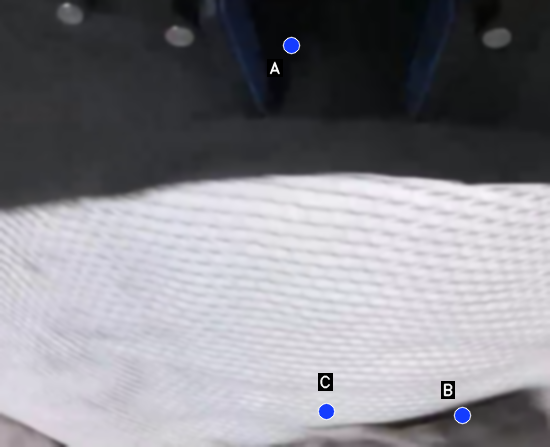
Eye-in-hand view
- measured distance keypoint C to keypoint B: 12.6 centimetres
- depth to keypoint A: 11.2 centimetres
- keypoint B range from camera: 28.8 centimetres
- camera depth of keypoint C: 29.1 centimetres
